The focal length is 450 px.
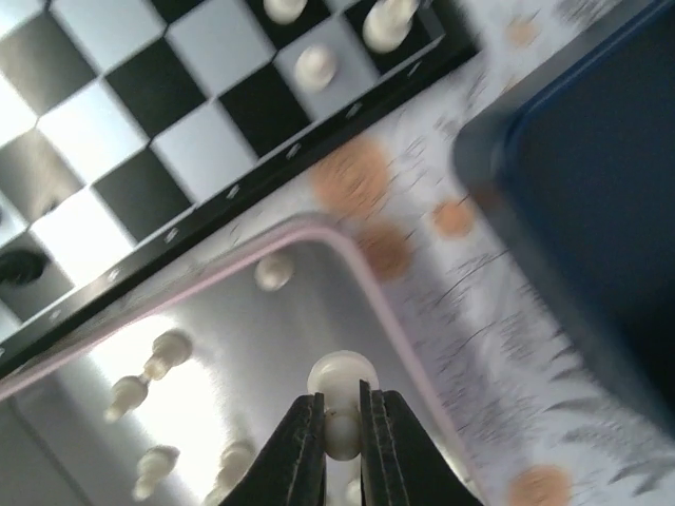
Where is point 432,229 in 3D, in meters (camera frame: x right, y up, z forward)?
(0.048, 0.012, 0.227)

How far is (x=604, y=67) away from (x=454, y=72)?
2.99 inches

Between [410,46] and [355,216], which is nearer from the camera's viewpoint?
[410,46]

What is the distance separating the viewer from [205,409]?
8.96 inches

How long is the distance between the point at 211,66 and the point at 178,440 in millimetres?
180

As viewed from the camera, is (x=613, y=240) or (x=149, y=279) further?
(x=613, y=240)

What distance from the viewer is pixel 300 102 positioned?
7.66 inches

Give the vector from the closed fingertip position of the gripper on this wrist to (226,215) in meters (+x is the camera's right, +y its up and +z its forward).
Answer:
(-0.052, 0.051, 0.106)

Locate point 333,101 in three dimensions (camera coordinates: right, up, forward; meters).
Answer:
(-0.002, 0.065, 0.196)

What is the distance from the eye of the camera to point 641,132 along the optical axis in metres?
0.23

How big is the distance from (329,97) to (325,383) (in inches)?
5.30

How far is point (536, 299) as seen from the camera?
238 mm

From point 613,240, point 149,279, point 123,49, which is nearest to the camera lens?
point 123,49

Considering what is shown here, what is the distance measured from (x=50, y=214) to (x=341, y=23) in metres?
0.15

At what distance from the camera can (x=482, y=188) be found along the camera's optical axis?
196 mm

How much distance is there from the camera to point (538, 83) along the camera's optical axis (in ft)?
0.58

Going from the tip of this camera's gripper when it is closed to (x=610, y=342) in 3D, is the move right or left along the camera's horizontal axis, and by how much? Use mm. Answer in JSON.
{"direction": "right", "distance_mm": 111}

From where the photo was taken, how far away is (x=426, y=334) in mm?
237

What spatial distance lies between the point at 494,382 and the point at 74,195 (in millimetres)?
226

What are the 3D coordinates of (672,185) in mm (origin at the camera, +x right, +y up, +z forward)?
(175, 36, 233)

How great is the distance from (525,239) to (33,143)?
0.689 ft

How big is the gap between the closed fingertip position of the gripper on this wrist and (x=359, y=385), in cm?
0.8

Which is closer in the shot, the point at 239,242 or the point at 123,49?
the point at 123,49

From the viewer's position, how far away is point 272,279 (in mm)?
213

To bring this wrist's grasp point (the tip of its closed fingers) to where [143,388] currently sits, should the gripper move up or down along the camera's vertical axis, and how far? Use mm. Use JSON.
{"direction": "down", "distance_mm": 31}

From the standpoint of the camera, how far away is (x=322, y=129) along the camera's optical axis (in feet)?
0.65

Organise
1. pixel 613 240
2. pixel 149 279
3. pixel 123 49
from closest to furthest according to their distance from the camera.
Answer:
pixel 123 49 < pixel 149 279 < pixel 613 240
